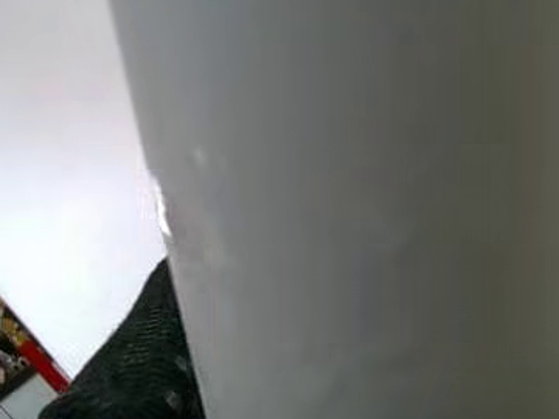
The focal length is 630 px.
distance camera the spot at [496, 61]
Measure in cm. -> about 4.5 cm
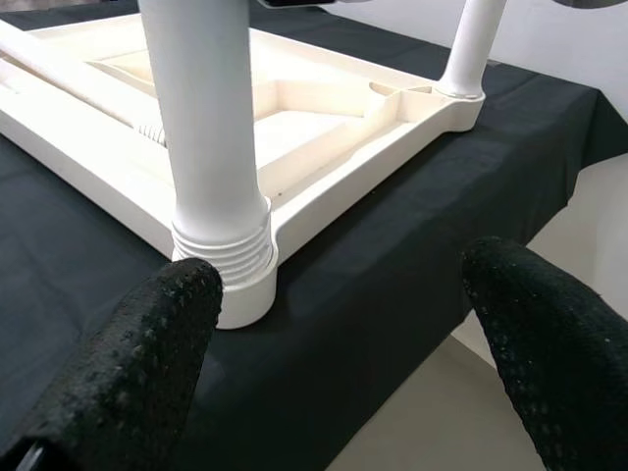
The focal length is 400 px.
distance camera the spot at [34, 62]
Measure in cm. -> about 39.8 cm
